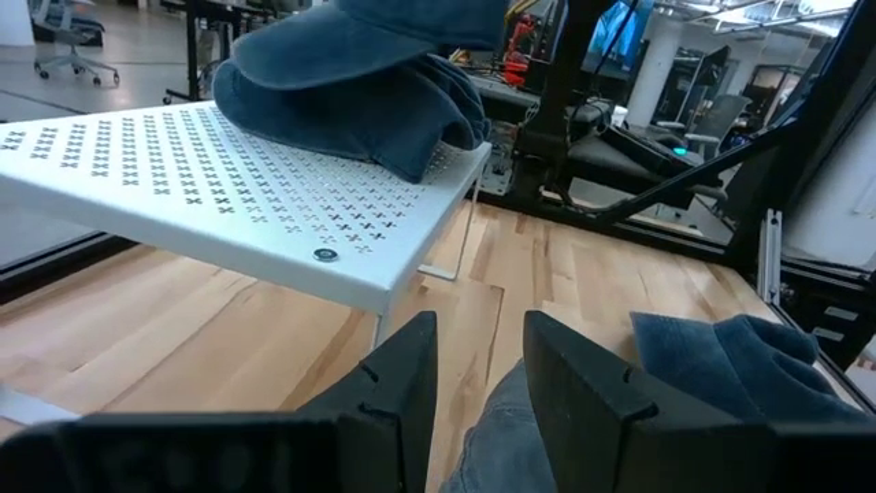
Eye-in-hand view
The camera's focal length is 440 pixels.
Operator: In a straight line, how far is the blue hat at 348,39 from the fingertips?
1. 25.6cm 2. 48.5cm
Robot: 1. 25.6cm
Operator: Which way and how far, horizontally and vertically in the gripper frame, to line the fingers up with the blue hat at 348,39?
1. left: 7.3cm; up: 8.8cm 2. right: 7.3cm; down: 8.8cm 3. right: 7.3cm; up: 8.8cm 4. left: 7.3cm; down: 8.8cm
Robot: 1. left: 7.3cm; up: 8.8cm
